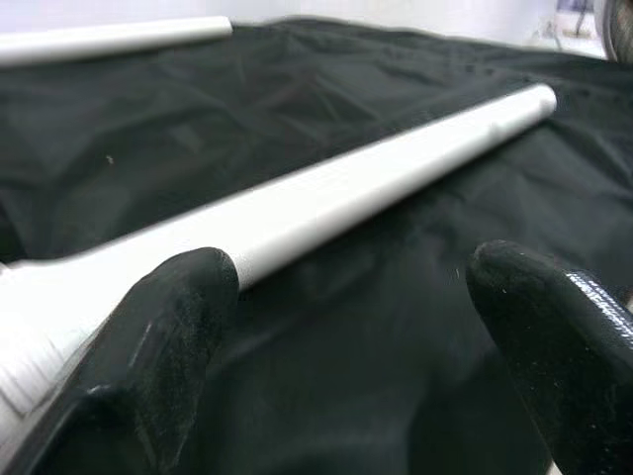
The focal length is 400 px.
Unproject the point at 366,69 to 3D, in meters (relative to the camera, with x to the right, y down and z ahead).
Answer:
(0.048, -0.174, 0.422)

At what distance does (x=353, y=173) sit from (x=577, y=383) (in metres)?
0.139

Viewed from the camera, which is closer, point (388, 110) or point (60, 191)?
point (60, 191)

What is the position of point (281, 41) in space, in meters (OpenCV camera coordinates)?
(-0.054, -0.267, 0.551)

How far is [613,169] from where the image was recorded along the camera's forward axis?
234mm

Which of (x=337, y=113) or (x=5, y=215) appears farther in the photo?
(x=337, y=113)

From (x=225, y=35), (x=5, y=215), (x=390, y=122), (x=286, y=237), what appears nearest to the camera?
(x=286, y=237)

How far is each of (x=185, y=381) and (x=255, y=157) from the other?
0.646 ft

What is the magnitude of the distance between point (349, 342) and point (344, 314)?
0.013m

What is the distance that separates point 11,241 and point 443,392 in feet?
0.665

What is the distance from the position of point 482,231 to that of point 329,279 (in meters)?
0.078

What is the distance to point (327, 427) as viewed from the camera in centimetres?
11.5

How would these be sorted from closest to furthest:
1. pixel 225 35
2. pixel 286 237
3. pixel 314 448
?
1. pixel 314 448
2. pixel 286 237
3. pixel 225 35

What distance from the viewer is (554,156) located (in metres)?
0.246

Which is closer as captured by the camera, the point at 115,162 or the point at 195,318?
the point at 195,318

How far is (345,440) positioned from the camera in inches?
4.43

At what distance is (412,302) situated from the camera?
0.499 feet

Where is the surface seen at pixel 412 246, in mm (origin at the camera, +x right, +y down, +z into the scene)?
(41, 5, 178)

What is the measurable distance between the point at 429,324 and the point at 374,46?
0.460 m

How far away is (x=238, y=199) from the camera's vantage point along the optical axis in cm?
16.6

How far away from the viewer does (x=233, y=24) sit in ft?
2.132

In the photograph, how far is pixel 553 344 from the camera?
68 millimetres

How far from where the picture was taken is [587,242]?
18.5cm
